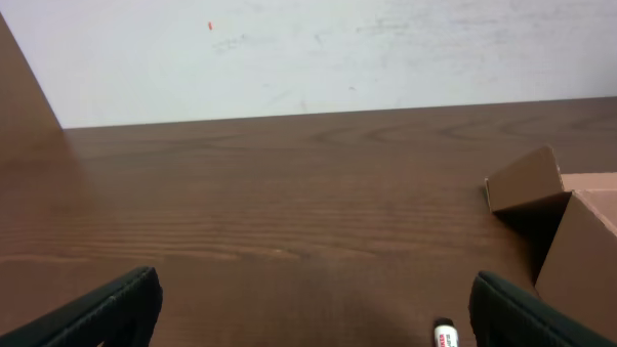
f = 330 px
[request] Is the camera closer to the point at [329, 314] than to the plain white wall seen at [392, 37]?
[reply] Yes.
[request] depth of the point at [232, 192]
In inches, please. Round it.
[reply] 17 in.
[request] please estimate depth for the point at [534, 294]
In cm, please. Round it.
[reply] 27 cm.
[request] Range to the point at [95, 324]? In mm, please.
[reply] 70 mm.
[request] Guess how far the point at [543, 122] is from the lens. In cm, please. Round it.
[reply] 51 cm.
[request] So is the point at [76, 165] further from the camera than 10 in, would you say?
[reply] Yes.
